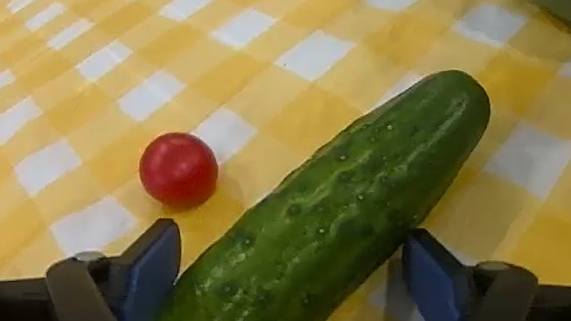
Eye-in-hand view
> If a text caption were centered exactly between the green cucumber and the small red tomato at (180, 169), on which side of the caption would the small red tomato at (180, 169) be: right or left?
left
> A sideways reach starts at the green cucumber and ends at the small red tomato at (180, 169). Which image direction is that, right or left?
left
